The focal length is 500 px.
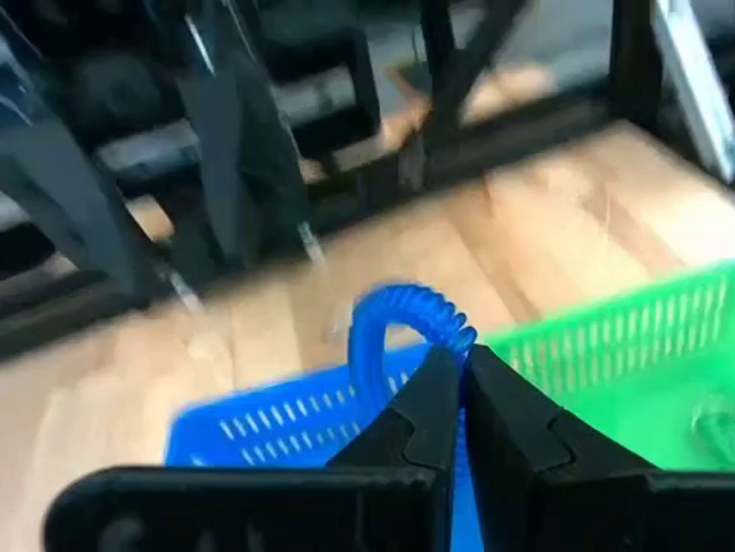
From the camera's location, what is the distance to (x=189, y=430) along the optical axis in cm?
25.8

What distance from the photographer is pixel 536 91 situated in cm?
45.9

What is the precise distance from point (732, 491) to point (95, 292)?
47.3 cm

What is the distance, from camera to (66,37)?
0.601 ft

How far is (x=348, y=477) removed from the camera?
34 millimetres

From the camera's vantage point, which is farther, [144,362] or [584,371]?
[144,362]

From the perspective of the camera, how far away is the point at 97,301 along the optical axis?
424mm

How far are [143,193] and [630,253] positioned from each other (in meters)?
0.29

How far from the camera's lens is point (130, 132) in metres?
0.20

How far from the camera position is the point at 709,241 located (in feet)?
1.02

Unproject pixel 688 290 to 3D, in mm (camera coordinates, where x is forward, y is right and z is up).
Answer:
(232, 160, -7)

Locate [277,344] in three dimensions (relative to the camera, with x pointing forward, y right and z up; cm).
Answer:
(35.7, -6.2, -4.8)

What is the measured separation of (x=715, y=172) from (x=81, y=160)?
1.316ft

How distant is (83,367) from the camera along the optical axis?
1.306ft

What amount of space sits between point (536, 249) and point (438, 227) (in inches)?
3.22

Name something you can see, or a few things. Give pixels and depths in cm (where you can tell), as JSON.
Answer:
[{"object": "blue spring keychain", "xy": [403, 313]}, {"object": "blue tray", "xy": [288, 422], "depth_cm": 26.8}]

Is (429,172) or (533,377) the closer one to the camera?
(533,377)

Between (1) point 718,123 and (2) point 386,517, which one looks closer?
(2) point 386,517
